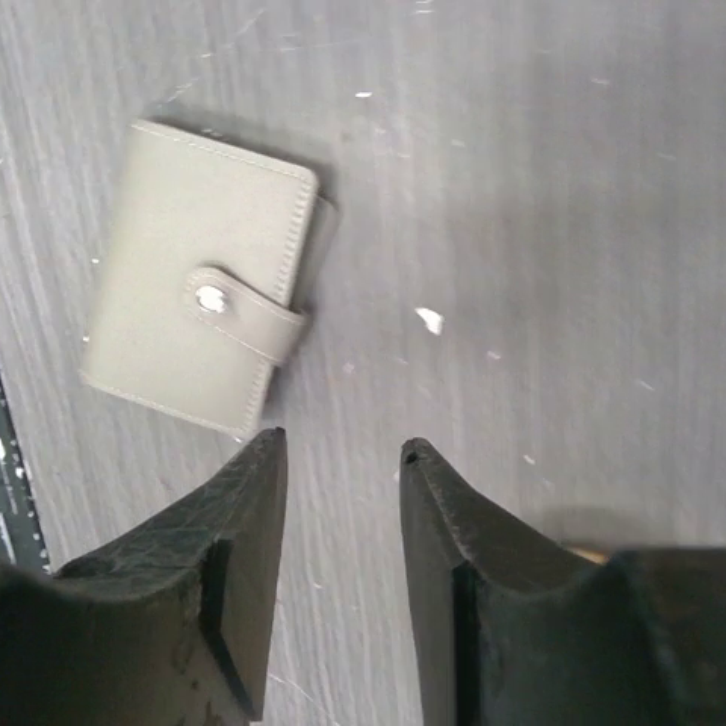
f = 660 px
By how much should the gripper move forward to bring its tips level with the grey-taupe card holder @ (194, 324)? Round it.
9 centimeters
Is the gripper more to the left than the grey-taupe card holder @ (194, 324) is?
no
